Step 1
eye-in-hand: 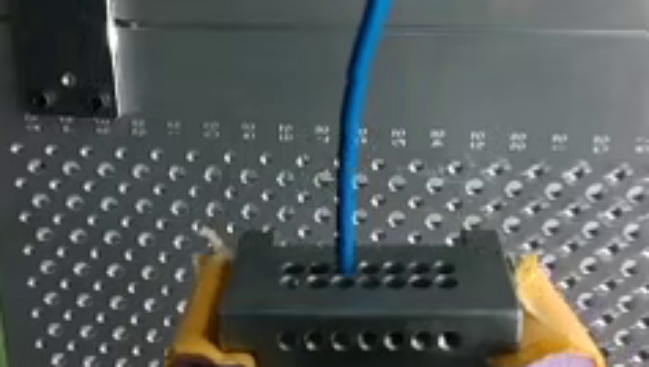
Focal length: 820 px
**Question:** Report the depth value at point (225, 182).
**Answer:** 44.5 cm

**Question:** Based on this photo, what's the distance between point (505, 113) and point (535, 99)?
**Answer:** 1.6 cm

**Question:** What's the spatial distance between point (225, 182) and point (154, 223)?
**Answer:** 4.9 cm

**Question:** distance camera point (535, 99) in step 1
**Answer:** 40.3 cm

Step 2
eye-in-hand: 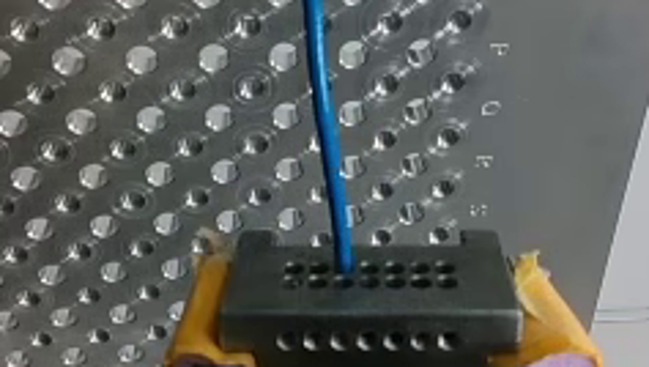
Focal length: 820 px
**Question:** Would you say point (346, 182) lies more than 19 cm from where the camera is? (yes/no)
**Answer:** yes

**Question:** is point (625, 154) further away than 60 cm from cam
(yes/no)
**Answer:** no

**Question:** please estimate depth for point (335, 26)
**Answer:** 23.2 cm

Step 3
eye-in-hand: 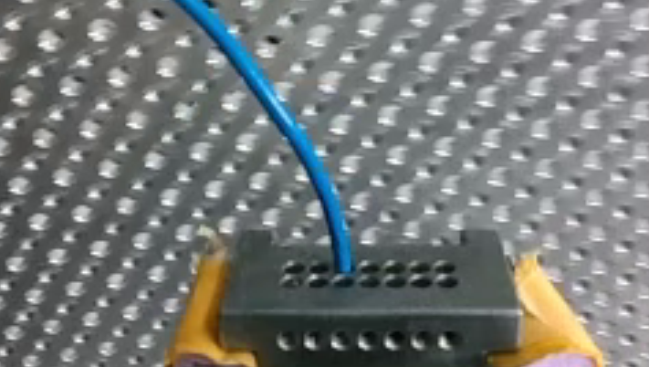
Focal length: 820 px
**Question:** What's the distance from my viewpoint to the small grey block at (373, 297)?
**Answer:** 11.0 cm

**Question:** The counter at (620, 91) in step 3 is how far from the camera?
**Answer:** 32.5 cm

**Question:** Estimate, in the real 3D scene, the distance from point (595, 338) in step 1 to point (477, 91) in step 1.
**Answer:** 14.8 cm

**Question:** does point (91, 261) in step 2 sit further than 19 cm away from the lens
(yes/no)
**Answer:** yes

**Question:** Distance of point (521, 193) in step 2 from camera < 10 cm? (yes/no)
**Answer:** no

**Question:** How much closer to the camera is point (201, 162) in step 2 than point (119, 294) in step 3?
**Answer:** 13.5 cm

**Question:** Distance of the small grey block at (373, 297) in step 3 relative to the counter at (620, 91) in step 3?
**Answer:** 24.7 cm

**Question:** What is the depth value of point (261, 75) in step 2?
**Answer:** 24.0 cm

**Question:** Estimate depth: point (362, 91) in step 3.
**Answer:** 32.8 cm

